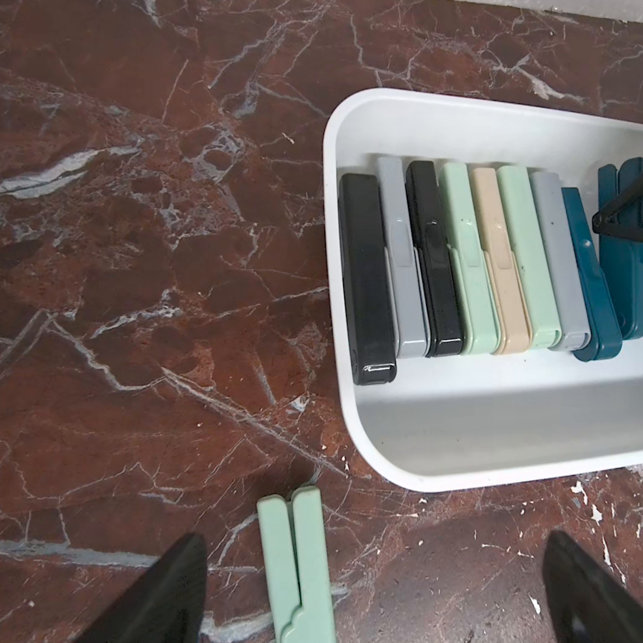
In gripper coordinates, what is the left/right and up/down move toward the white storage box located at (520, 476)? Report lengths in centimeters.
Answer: The alignment correction needed for the white storage box located at (520, 476) in the tool frame is 8.5cm to the right and 9.3cm down.
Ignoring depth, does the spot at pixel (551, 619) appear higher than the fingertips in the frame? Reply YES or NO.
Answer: NO.
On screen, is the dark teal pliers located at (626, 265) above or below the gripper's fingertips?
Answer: In the frame, the dark teal pliers located at (626, 265) is above the gripper's fingertips.
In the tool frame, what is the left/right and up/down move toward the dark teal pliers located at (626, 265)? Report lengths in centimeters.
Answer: To line the gripper up with the dark teal pliers located at (626, 265) in its own frame, it should move 21.2cm to the right and 2.6cm down.
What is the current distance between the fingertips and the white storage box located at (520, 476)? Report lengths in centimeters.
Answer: That's about 16.8cm.
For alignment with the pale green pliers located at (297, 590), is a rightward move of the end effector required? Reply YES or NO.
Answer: NO
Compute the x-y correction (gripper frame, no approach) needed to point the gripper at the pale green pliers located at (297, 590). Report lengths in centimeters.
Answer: To line the gripper up with the pale green pliers located at (297, 590) in its own frame, it should move 4.4cm to the left and 14.9cm down.
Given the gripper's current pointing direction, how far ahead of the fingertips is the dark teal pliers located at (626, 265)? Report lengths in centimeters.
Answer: About 26.4cm.
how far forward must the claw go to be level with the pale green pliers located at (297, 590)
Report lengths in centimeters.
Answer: 8.4cm along the approach axis.
